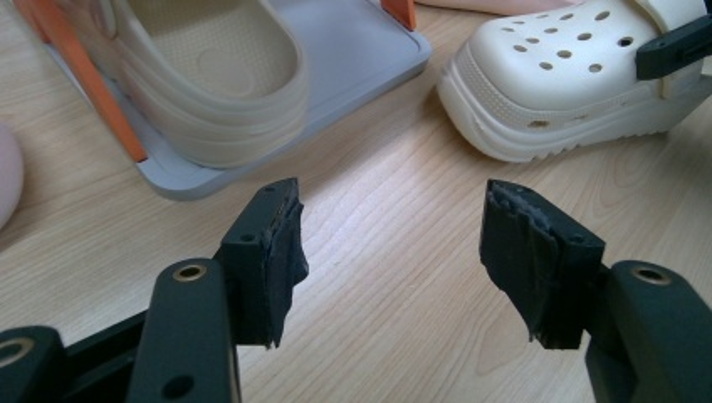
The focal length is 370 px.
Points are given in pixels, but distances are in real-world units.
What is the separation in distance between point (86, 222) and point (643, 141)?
0.432 metres

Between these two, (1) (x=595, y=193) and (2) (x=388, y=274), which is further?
(1) (x=595, y=193)

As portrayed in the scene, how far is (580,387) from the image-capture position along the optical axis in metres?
0.205

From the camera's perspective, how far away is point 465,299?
21.6 cm

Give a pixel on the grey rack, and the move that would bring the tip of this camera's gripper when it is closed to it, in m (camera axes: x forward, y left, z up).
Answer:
[370, 51], offset (0.178, -0.001, 0.122)

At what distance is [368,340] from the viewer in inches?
7.57

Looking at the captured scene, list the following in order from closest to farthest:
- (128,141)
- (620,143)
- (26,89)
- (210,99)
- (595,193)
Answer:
(210,99) < (128,141) < (26,89) < (595,193) < (620,143)

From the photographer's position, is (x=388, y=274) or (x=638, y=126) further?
(x=638, y=126)

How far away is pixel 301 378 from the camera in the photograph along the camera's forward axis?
0.176m

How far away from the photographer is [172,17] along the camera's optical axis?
21.7 centimetres

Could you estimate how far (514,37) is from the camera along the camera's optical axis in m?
0.242

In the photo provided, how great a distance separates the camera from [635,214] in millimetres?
282

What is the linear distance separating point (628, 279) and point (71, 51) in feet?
0.729

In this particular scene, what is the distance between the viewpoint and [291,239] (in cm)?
9.5

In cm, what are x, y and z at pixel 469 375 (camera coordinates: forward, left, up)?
(19.5, -6.1, -9.3)

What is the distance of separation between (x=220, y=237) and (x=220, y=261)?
13.5cm

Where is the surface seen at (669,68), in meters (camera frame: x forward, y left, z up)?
(0.229, -0.198, 0.085)

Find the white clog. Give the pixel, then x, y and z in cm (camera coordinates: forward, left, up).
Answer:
(554, 93), at (22.9, -12.5, 6.9)

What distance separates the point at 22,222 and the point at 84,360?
17.1 cm
